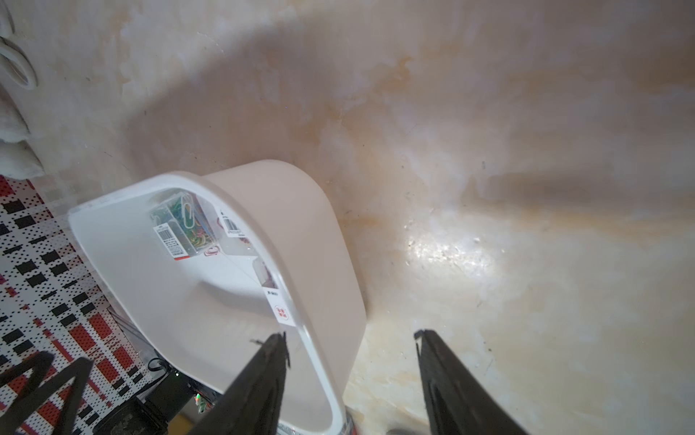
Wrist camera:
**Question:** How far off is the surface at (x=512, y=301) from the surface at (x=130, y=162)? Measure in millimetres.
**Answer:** Best guess: 351 mm.

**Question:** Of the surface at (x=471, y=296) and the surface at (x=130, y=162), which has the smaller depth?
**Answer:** It looks like the surface at (x=471, y=296) is nearer.

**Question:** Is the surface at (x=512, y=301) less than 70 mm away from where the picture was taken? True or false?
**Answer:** false

